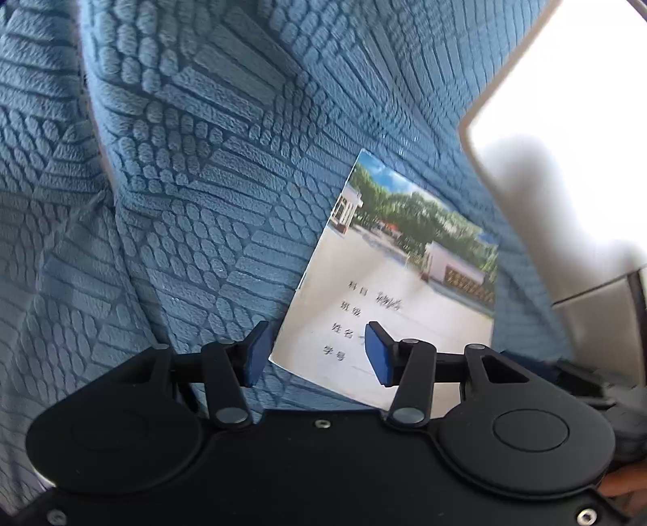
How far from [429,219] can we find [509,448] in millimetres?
226

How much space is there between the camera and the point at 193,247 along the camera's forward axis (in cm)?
16.8

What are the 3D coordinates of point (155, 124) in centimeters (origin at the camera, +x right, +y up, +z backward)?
(-8.5, 6.6, -12.2)

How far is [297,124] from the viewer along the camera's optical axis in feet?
0.632

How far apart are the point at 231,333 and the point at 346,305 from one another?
0.245 feet

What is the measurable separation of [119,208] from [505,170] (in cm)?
46.5

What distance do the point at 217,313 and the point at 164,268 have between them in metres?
0.042

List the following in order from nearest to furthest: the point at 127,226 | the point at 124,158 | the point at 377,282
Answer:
the point at 124,158, the point at 127,226, the point at 377,282

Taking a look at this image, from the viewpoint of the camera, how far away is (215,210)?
18.0 cm

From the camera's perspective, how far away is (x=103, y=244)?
0.146 meters

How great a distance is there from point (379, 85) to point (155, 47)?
0.541ft

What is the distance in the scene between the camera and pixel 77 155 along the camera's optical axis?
13.0cm

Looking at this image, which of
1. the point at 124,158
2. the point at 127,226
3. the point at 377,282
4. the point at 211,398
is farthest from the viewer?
the point at 377,282

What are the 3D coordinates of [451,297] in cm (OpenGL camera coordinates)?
(10.5, -3.5, -22.9)

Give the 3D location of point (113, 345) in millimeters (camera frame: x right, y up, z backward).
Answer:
(-118, -50, -130)

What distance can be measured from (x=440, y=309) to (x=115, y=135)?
24.5cm

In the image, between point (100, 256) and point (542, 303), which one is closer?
point (100, 256)

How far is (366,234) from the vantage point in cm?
21.6

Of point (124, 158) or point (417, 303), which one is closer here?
point (124, 158)

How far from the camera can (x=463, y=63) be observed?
0.212 m

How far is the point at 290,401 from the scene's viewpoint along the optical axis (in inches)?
6.19

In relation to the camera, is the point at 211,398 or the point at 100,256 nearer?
the point at 211,398

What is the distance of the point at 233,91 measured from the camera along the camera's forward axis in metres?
0.139
